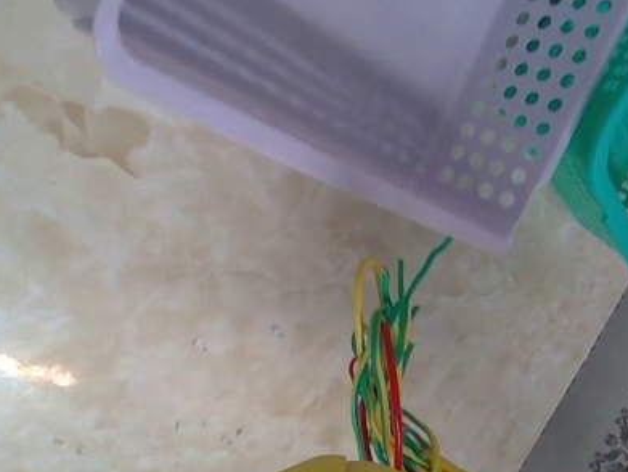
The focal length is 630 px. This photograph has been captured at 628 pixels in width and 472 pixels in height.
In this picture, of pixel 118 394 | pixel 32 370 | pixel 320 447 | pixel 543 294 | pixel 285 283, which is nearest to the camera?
pixel 32 370

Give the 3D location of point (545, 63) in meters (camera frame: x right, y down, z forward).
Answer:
(0.133, -0.099, 0.359)

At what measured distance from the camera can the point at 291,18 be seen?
0.309m

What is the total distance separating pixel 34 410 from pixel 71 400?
17 millimetres

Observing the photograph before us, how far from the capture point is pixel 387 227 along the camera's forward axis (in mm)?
408

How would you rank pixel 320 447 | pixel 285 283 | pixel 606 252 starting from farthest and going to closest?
pixel 606 252 > pixel 320 447 > pixel 285 283

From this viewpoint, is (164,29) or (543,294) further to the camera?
(543,294)

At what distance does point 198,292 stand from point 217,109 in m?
0.148

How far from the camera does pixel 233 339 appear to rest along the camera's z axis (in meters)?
0.365

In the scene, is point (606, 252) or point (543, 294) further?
point (606, 252)

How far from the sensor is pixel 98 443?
1.103 feet

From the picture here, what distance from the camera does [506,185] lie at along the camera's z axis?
1.174 ft

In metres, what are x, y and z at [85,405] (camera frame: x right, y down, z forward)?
(-0.116, 0.086, 0.323)

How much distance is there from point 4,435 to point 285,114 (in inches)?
8.17

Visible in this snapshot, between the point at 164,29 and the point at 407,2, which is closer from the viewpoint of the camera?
the point at 164,29

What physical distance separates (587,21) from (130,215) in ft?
0.873

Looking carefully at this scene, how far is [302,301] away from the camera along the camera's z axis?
387 mm

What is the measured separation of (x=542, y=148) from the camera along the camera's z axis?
1.143ft

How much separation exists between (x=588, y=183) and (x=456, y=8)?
12.7cm

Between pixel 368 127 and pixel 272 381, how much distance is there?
0.548ft

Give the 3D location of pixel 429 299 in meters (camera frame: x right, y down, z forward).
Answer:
(0.086, 0.047, 0.464)

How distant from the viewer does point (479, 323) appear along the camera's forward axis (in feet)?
1.707

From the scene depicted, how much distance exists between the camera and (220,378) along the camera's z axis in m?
0.371
